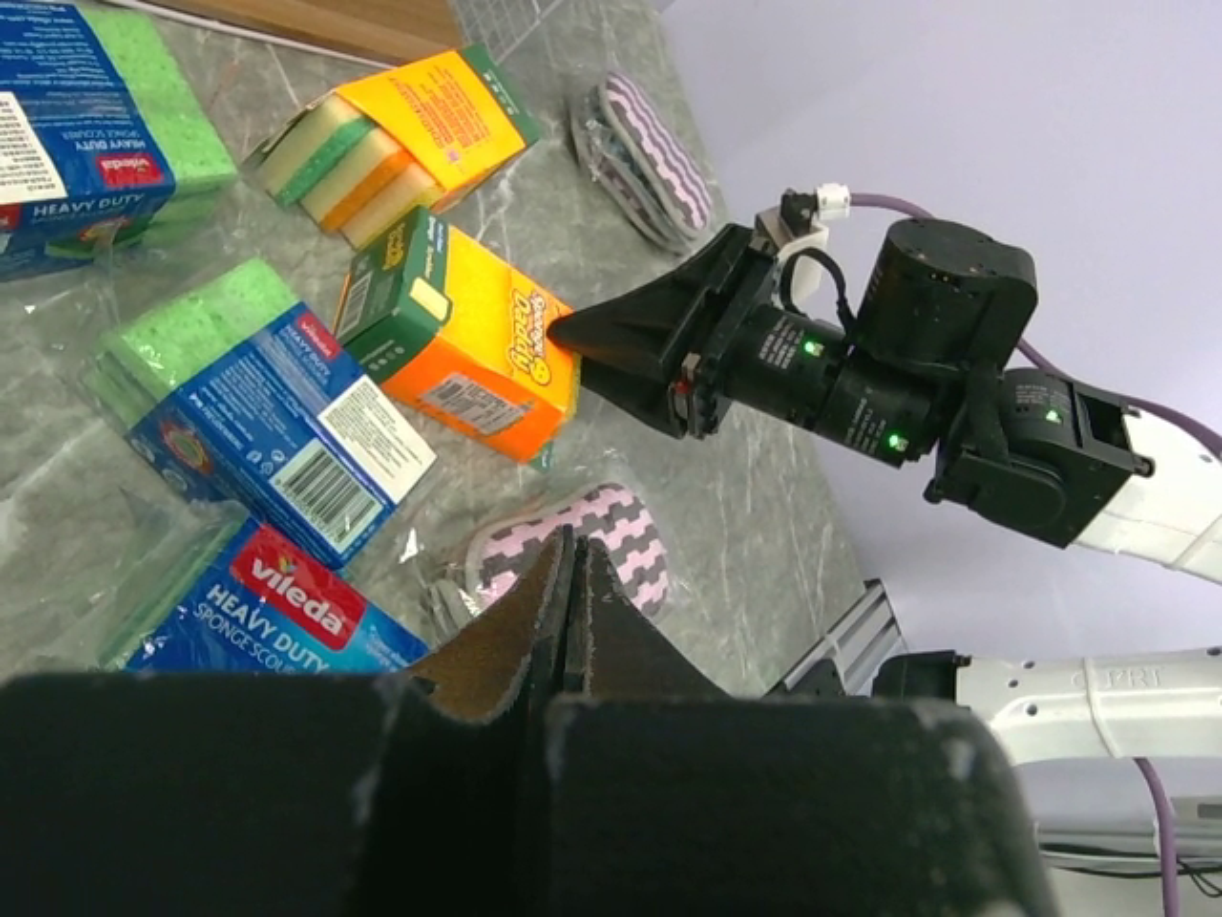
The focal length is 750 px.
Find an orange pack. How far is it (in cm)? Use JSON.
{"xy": [440, 319], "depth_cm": 36.6}
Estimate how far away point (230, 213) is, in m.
0.37
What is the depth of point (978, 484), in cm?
35.5
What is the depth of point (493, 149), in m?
0.43
